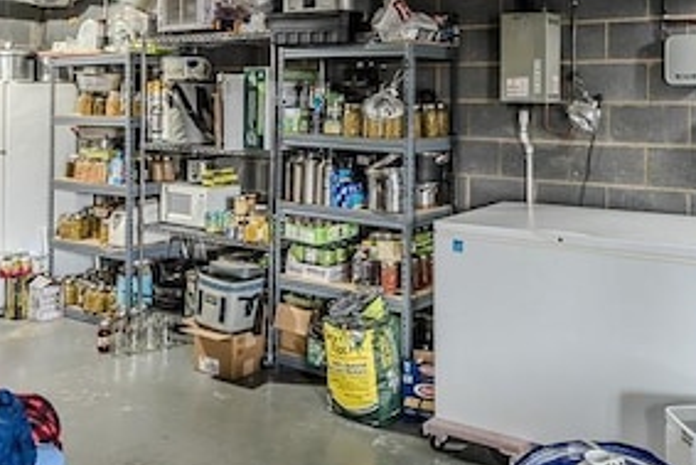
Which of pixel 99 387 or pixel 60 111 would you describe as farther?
pixel 60 111

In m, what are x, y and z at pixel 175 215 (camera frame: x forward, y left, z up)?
(5.86, 1.09, 0.09)

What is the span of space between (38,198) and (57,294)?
2.37 ft

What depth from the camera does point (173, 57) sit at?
593 cm

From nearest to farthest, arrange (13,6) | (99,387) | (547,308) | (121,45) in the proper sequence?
1. (547,308)
2. (99,387)
3. (121,45)
4. (13,6)

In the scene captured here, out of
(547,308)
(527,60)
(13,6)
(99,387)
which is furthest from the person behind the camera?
(13,6)

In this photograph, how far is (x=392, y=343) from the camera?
14.3 feet

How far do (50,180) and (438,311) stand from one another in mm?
3763

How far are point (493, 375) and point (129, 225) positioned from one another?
3205mm

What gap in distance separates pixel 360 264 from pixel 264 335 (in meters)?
0.85

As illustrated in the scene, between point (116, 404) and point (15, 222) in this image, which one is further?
point (15, 222)

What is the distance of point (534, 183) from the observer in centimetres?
436

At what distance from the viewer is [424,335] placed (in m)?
4.70

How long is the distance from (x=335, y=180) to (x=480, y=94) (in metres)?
0.91

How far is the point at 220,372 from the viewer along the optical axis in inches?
198

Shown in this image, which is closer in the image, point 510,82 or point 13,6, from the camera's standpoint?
point 510,82

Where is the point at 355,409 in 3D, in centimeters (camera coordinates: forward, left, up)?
(425, -4, -87)

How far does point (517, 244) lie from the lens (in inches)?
142

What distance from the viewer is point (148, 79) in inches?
243

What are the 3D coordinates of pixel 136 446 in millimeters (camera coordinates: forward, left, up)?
(4024, 949, -979)

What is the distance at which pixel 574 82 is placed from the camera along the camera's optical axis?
165 inches

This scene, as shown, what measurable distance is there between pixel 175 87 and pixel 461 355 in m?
2.96

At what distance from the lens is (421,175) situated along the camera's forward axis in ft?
15.3
